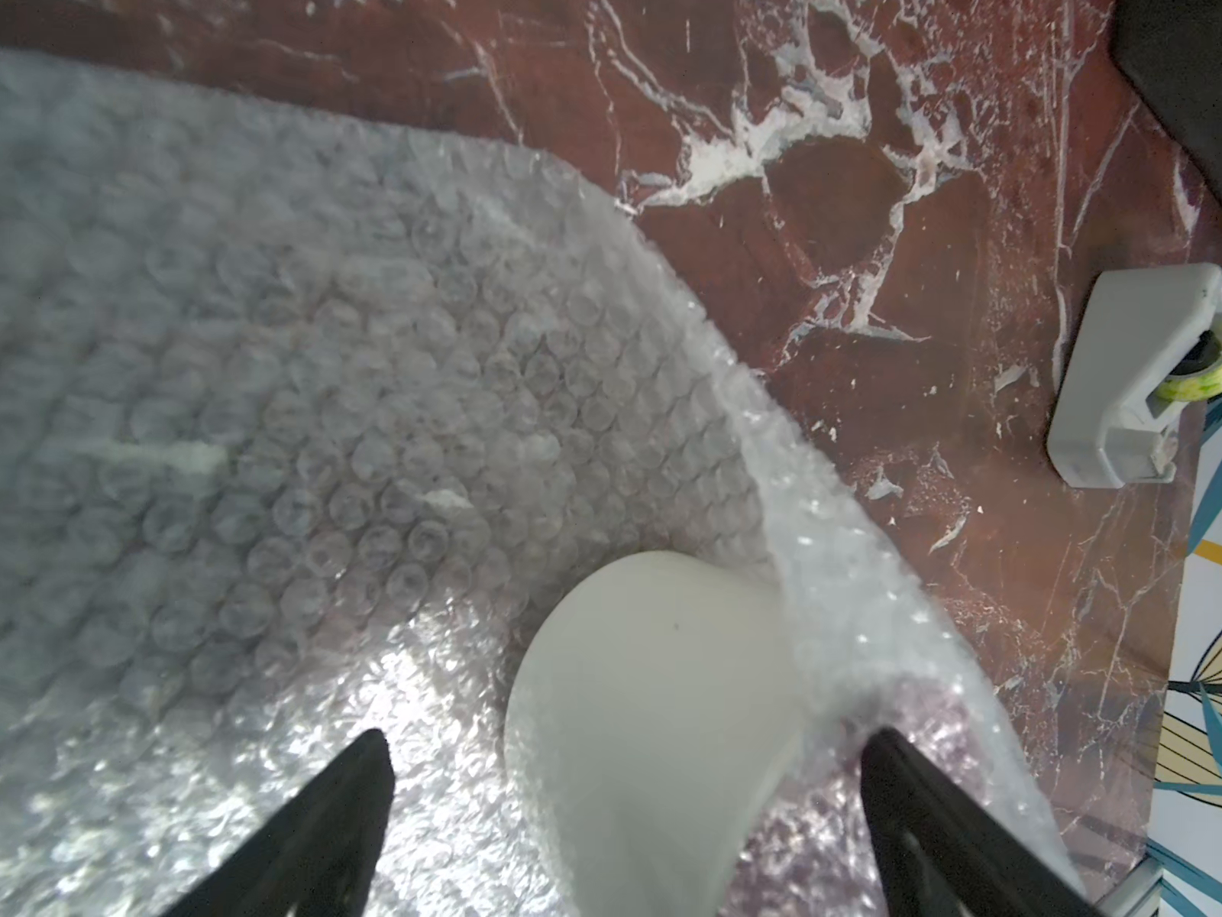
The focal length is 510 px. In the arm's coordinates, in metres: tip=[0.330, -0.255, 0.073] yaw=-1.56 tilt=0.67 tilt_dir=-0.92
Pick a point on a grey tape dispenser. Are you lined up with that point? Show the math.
Grey tape dispenser: at (1131, 373)
Spot straight below the gripper: (624, 746)
Error right in the image ≈ 0.332 m
Error up in the image ≈ 0.076 m
Image right, in the arm's axes = (cos(yaw), sin(yaw)) = (cos(-1.56), sin(-1.56)) = (0.011, -1.000)
Image up, in the arm's axes = (-sin(yaw), cos(yaw)) = (1.000, 0.011)
Move = error right · image right + error up · image up = 0.332 · (0.011, -1.000) + 0.076 · (1.000, 0.011) = (0.080, -0.331) m
Goal = tip + move = (0.330, -0.255) + (0.080, -0.331) = (0.410, -0.586) m
Distance to move = √(0.080² + (-0.331)²) = 0.341 m
Lined up (within 0.02 m)? 0.341 ≥ 0.02, so no
